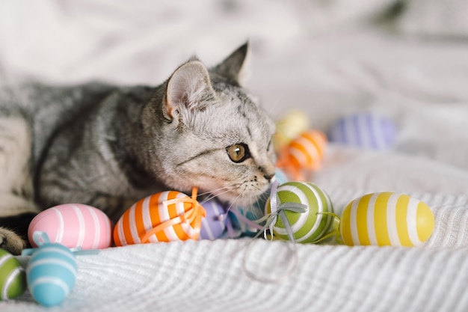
Operator: From where this photo was taken, how far away is the ribbon bow located at (182, 218) (millimetres)?
Robot: 425mm
Operator: I need to know which is nearer the camera, the easter egg located at (386, 221) or the blue striped egg located at (364, 131).
Robot: the easter egg
Operator: How far into the scene is the pink striped egg located at (73, 227), counting from the camera (millimetres)?
Robot: 419mm
Operator: Camera-to-spot at (398, 16) range (millimetres)?
Robot: 822mm
Operator: Give me the depth of the spot at (238, 71). Measure in millimetres.
Robot: 529mm
Operator: Give me the range from the camera to the spot at (390, 63). Measure in millimetres.
Robot: 740mm
Operator: What is the true 3D distance from the blue striped egg located at (364, 131) to the ribbon bow located at (182, 218) (millimetres)?
Robot: 254mm
Operator: Find the distance between the spot at (266, 66) and the camera. Measure in millimetres.
Robot: 793mm
